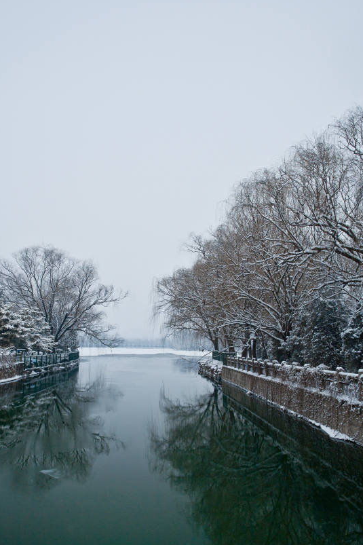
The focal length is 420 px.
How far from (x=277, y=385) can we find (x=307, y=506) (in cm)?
867

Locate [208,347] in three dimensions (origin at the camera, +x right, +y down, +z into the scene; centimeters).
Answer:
(313, 875, 4856)

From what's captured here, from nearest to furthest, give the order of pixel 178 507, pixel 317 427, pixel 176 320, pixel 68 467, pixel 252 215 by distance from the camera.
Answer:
pixel 178 507 → pixel 68 467 → pixel 317 427 → pixel 252 215 → pixel 176 320

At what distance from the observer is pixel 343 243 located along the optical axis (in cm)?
1325

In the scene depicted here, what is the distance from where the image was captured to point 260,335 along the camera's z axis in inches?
824

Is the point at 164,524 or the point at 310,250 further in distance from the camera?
the point at 310,250

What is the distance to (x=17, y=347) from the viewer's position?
1060 inches

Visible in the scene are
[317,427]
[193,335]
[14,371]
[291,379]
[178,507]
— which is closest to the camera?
[178,507]

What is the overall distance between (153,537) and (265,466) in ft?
11.1

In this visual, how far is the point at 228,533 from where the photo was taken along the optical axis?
478 centimetres

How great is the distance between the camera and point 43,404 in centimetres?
1473

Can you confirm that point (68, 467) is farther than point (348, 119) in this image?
No

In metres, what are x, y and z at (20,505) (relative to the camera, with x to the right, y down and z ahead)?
(-2.12, 3.07, 5.32)

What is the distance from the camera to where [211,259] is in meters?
23.7

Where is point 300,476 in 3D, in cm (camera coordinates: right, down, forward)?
(195, 333, 681)

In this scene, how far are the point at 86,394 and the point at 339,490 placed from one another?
1376 centimetres

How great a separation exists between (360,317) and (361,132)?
5.63 metres

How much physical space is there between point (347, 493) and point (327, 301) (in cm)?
963

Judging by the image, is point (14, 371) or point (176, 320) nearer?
point (14, 371)

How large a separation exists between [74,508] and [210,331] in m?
26.2

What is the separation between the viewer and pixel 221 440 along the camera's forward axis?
9559mm

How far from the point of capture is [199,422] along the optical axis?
39.1 feet

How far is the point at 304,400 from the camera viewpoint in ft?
37.9
